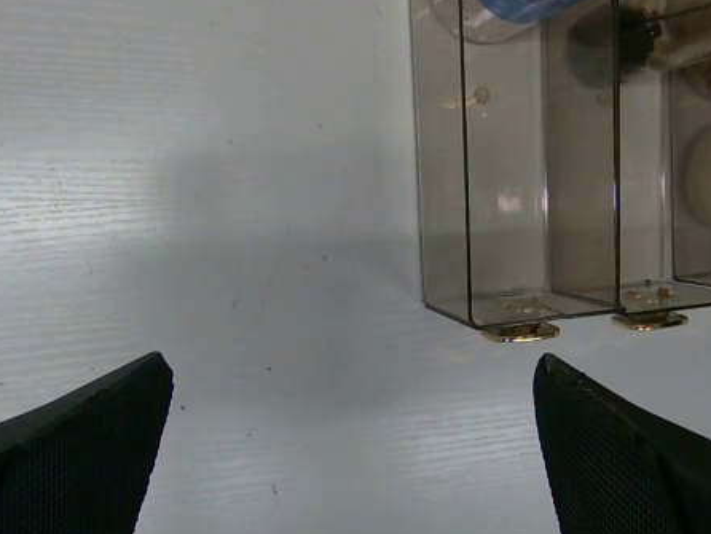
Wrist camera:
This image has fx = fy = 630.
sensor-to-spot at [164, 118] distance:
29.4cm
depth separation the spot at [590, 424] to the spot at [85, 118]:
18.1cm
3D distance between the spot at [104, 292] and the spot at [164, 118]:
8.6cm
the spot at [216, 458] z distance from camera:
31.5cm
the spot at [381, 424] camera distance:
33.7cm
lens-to-spot at [369, 47] distance:
31.6cm
estimated depth of the spot at [104, 292]:
29.4cm
